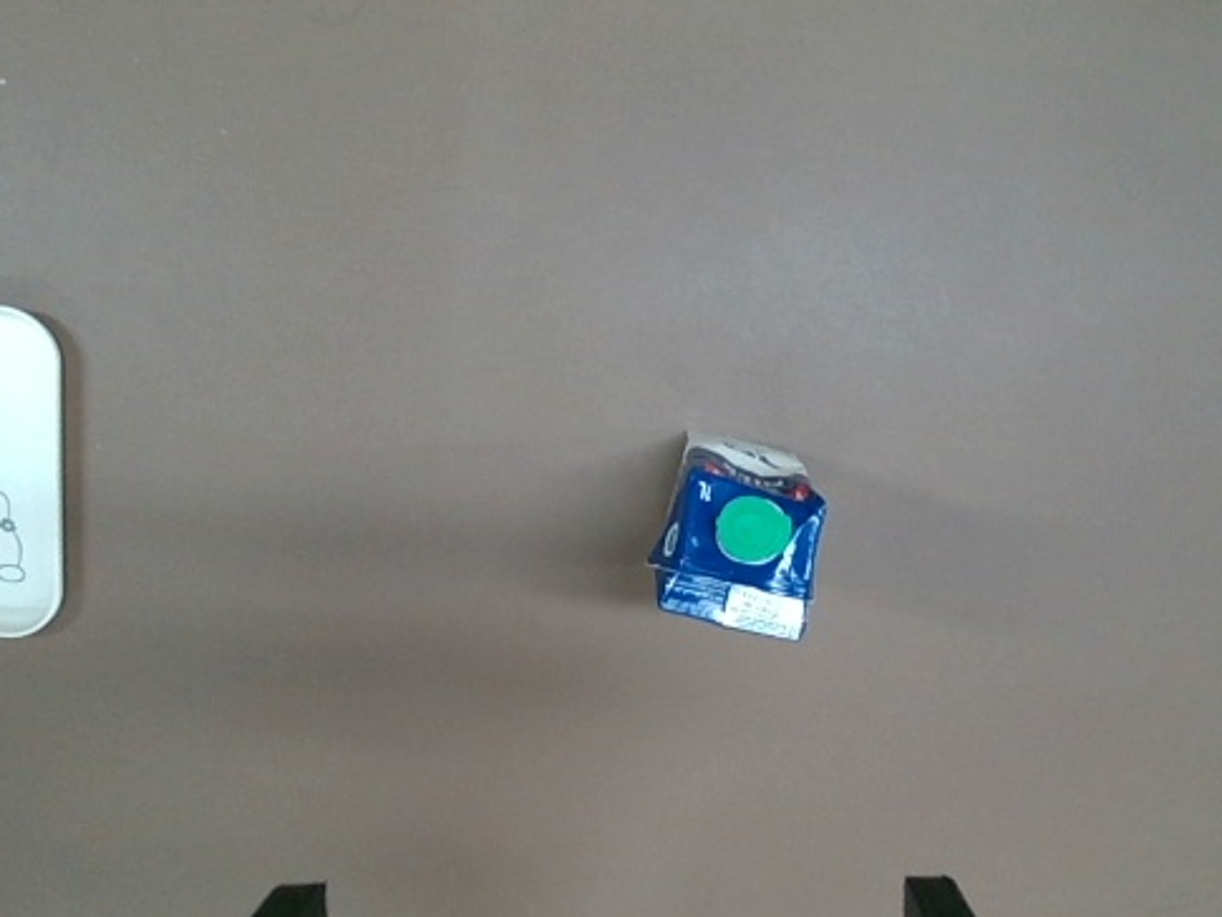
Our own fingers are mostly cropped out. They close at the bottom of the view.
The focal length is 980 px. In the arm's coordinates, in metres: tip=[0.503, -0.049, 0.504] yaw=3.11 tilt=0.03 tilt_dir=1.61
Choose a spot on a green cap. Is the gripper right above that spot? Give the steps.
Green cap: at (752, 525)
Where the gripper would land: (656, 517)
Error right in the image ≈ 0.048 m
Error up in the image ≈ 0.022 m
Image right, in the arm's axes = (cos(yaw), sin(yaw)) = (cos(3.11), sin(3.11)) = (-1.000, 0.032)
Image up, in the arm's axes = (-sin(yaw), cos(yaw)) = (-0.032, -1.000)
Move = error right × image right + error up × image up = 0.048 × (-1.000, 0.032) + 0.022 × (-0.032, -1.000) = (-0.049, -0.020) m
Goal = tip + move = (0.503, -0.049) + (-0.049, -0.020) = (0.454, -0.069) m
Length of the move = √((-0.049)² + (-0.020)²) = 0.053 m
Lined up (within 0.02 m)? 0.053 ≥ 0.02, so no
